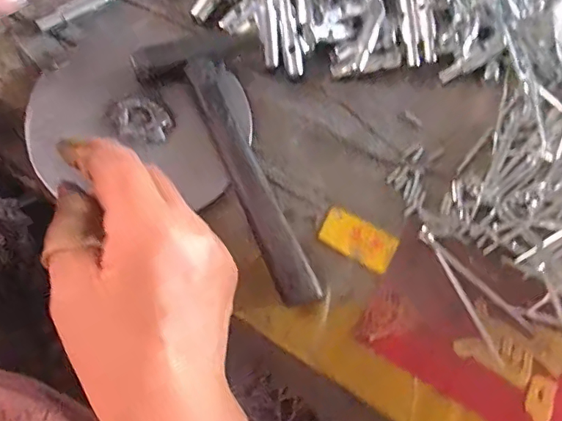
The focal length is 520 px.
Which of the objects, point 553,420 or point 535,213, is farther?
point 535,213

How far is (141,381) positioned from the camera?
0.682 feet

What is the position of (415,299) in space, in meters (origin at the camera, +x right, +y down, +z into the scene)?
(0.079, 0.052, 0.303)

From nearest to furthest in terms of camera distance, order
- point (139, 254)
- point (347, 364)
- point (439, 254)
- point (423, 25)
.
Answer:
1. point (139, 254)
2. point (347, 364)
3. point (439, 254)
4. point (423, 25)

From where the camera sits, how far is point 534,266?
0.304 meters

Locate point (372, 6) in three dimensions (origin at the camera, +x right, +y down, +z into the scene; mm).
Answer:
(62, -137, 349)

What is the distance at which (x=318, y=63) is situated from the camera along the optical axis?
345 mm

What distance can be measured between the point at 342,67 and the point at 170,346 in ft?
0.730

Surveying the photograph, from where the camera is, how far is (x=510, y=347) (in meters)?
0.298

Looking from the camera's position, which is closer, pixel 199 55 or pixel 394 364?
pixel 394 364

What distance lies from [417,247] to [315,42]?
5.91 inches

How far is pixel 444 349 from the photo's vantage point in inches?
11.50

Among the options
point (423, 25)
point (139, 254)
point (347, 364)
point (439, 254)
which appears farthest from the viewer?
point (423, 25)

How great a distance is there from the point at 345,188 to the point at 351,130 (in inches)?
1.60

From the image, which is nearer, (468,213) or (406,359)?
(406,359)

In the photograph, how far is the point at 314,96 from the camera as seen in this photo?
33.9 centimetres

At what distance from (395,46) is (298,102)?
0.081 metres

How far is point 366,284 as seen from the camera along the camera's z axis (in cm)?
30.2

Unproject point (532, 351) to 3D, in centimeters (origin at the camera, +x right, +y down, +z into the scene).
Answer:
(14.5, 8.2, 29.9)

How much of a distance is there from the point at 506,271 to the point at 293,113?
0.541 ft

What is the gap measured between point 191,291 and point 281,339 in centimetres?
7.9

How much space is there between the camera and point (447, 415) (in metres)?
0.282

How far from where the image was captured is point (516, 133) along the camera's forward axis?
34.8 cm
